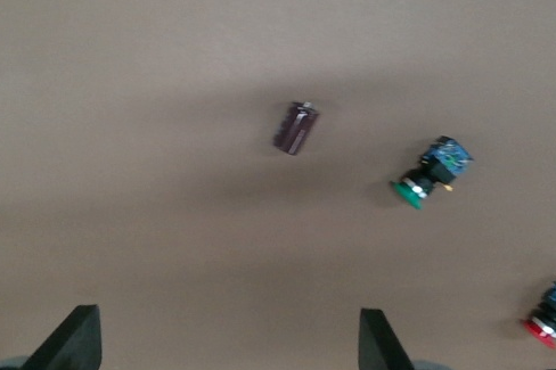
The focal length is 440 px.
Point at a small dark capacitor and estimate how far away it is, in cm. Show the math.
Position in the image: (295, 128)
Opposite edges: (282, 151), (308, 102)
Span in pixels = sqrt((308 - 282)^2 + (151 - 102)^2) = 55 px
Real span ≈ 5.8 cm
Distance = focal length * real span / span in pixels = 440 * 5.8 / 55 = 46.4 cm
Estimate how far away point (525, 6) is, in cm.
43.9
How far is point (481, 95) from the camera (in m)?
0.46
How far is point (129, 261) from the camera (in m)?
0.52
